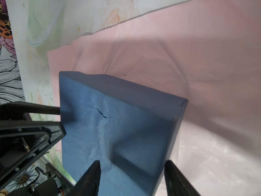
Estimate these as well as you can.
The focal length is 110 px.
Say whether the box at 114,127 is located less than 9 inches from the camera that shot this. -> yes
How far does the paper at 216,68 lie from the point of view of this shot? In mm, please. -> 105 millimeters
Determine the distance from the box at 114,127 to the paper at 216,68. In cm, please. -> 10.9 centimeters
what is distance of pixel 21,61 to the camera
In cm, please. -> 43.8 centimeters
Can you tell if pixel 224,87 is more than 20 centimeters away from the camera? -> no
